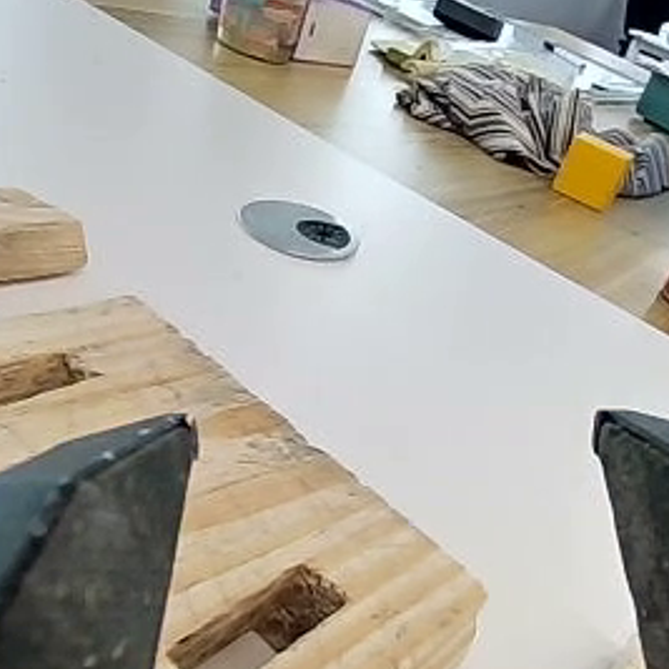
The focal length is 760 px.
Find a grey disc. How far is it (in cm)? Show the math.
Position in the image: (294, 229)
Edges: (241, 211), (358, 250)
Size in pixels = √((358 - 241)² + (250 - 211)²) = 123 px
Real size ≈ 6.0 cm
Depth = focal length · real size / size in pixels = 760 · 6.0 / 123 = 37.1 cm
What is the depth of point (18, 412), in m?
0.17
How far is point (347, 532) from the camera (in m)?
0.17
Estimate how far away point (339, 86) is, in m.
0.69
